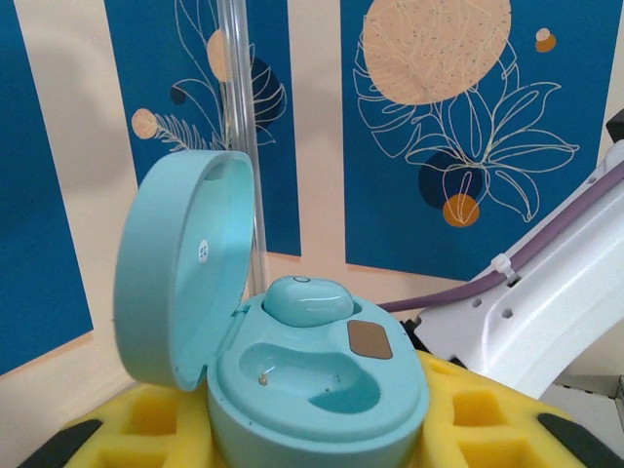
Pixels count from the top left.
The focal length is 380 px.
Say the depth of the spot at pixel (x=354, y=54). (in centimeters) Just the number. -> 70.2
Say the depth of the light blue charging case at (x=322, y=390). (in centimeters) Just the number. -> 7.5
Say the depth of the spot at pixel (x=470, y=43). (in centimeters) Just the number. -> 60.9
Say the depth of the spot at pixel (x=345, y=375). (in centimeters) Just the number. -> 7.5
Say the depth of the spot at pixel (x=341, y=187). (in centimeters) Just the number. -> 78.6
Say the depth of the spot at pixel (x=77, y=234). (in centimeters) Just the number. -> 56.7
